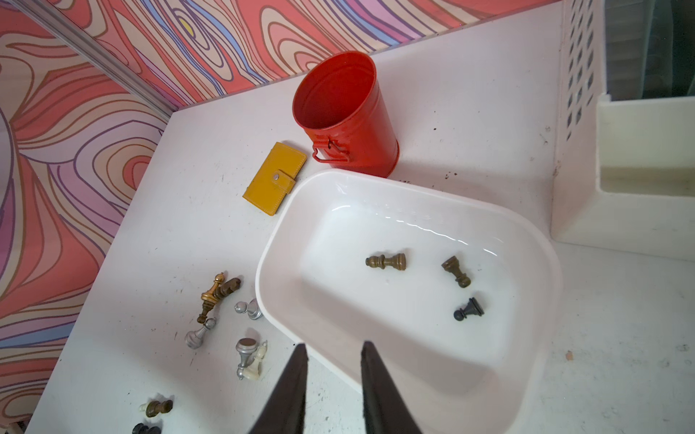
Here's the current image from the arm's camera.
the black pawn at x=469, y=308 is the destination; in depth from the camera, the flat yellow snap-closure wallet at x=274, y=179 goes closer
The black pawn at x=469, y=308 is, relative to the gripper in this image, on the right.
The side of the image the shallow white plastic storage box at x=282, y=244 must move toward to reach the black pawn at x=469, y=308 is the right.
